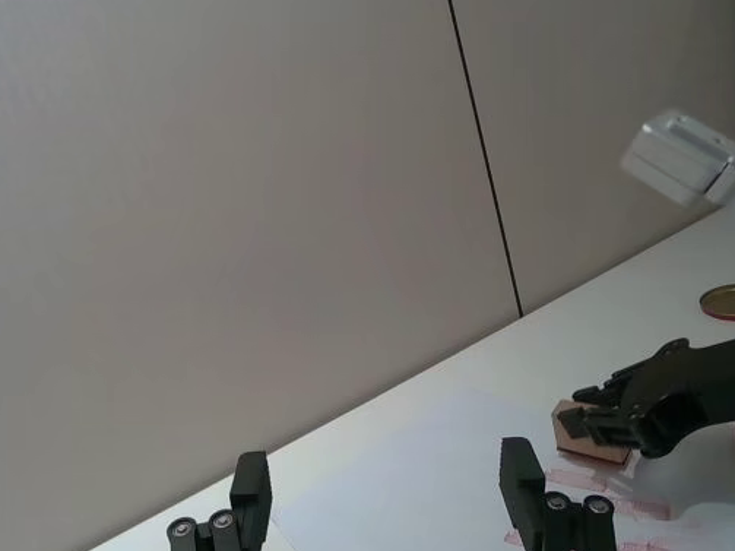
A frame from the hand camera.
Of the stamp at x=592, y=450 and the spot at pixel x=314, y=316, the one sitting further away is the spot at pixel x=314, y=316.
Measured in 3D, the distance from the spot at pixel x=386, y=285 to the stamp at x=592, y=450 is 23.5 cm.
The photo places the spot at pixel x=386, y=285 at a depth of 54.6 cm.
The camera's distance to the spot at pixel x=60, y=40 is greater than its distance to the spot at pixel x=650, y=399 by 8.5 cm.
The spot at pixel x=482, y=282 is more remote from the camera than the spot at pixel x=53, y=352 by 17.5 cm.
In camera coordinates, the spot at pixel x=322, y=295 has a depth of 51.7 cm.
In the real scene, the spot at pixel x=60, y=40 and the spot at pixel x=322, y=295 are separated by 28.1 cm, point to point.
